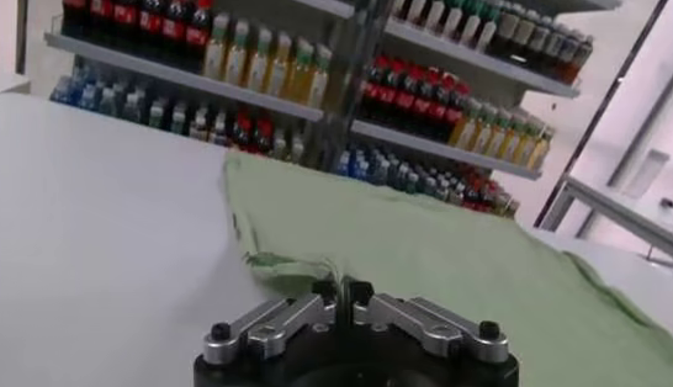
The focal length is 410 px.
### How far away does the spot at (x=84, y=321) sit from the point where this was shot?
Roughly 0.27 metres from the viewpoint.

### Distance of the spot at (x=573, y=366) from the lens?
0.42 metres.

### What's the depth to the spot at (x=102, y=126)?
I'd say 0.53 metres.

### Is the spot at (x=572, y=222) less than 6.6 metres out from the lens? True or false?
True.

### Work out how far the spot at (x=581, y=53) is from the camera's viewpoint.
Its depth is about 1.61 metres.

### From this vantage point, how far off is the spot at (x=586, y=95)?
I'd say 1.80 metres.

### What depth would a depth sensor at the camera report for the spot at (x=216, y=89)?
Approximately 1.34 metres.

